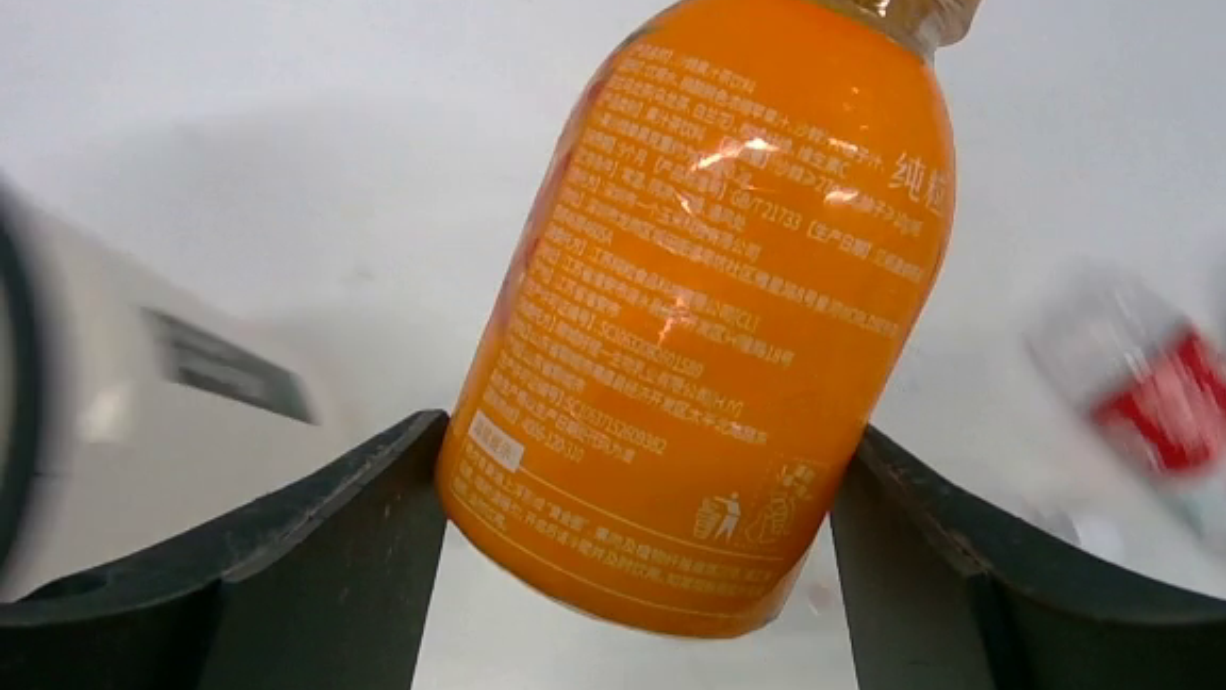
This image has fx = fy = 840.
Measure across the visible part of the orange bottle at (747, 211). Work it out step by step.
Real size ~ 5.8 cm
Edge pixels: (565, 131), (929, 292)
Size in the image = sqrt((929 - 565)**2 + (292 - 131)**2) = 398 px
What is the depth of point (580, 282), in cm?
11.2
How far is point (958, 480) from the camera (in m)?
0.415
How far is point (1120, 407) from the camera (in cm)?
37.6
